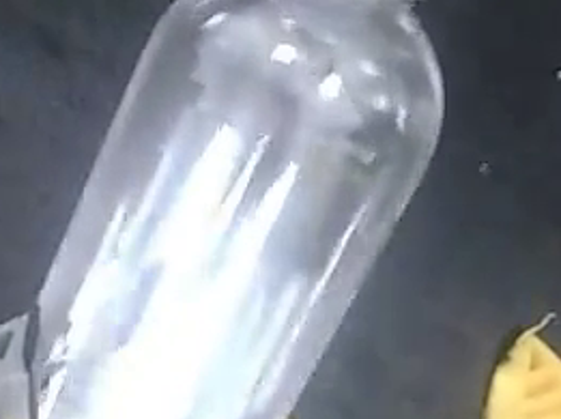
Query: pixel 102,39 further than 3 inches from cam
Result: yep
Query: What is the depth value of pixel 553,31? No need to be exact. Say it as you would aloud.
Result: six inches
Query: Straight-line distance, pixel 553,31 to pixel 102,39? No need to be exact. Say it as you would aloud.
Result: three inches
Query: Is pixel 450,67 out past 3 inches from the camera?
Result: yep
